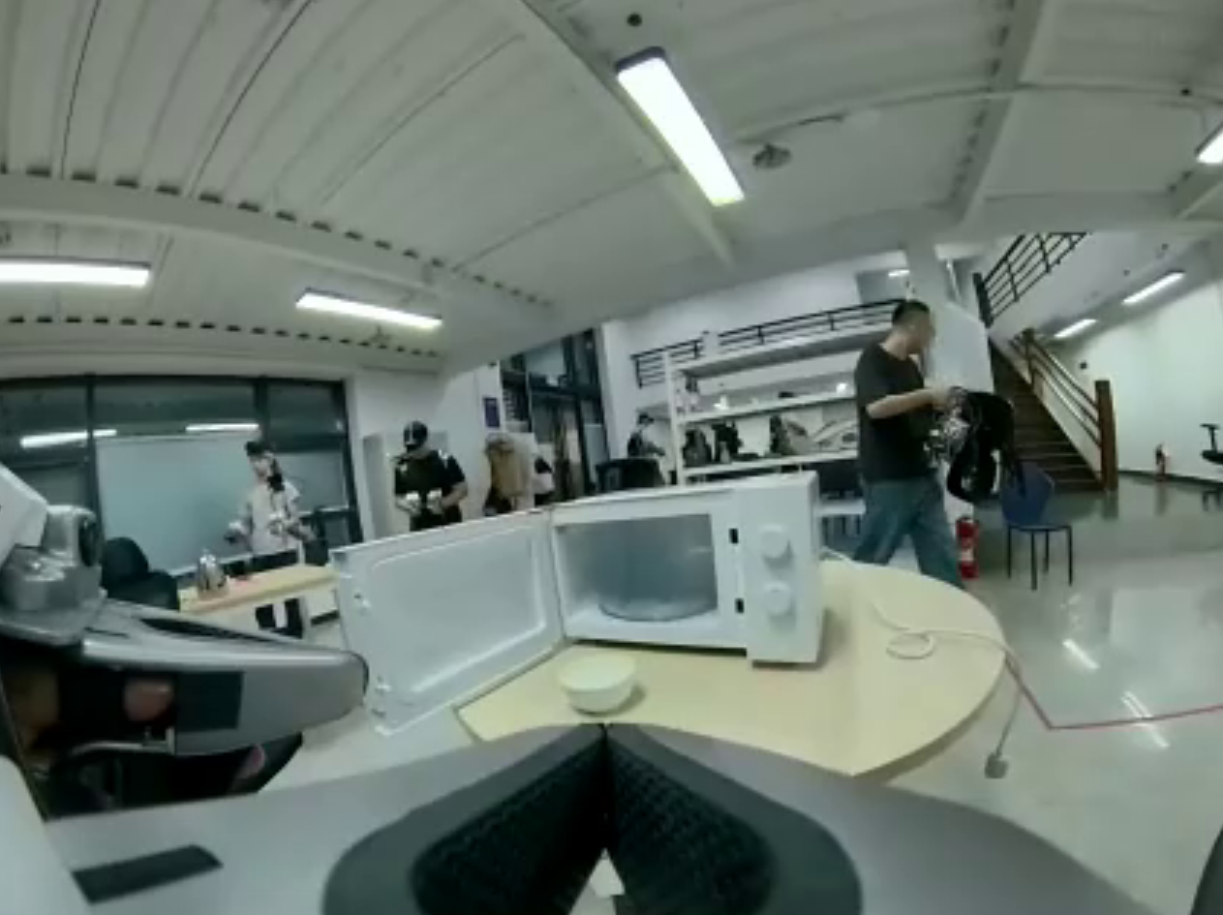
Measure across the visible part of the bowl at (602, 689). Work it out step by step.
Real size ≈ 10.2 cm
Edge pixels: (559, 682), (637, 682)
Size in pixels = 637 - 559 = 78 px
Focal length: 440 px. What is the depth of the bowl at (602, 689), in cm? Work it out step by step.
Depth = focal length * real size / size in pixels = 440 * 10.2 / 78 = 57.5 cm
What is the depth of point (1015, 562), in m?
2.593
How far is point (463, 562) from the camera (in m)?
0.625
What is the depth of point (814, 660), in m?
0.545
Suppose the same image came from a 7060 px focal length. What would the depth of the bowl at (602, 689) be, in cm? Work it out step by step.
Depth = focal length * real size / size in pixels = 7060 * 10.2 / 78 = 923.2 cm
